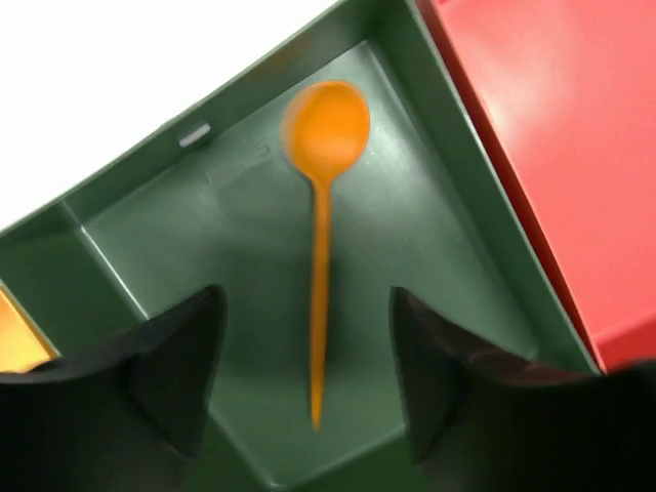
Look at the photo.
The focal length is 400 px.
Query: Would the shallow dark green square box at [441, 246] be more than 40 cm from the camera in this shot?
Result: no
Query: What's the camera's distance to the spot at [489, 82]?
Result: about 19.1 cm
Query: From where this photo was taken, how far away is the spot at [633, 101]?
Result: about 19.1 cm
Query: distance from camera to the spot at [518, 68]?
Result: about 18.9 cm
Query: Could you work out the distance between the spot at [489, 82] and the shallow dark green square box at [441, 246]?
Result: about 8.2 cm
Query: How far does the spot at [140, 53] lie from the point of view of this shot?
Result: about 19.2 cm
Query: Checking: how far is the spot at [207, 217] from the spot at [398, 135]?
Result: about 10.4 cm
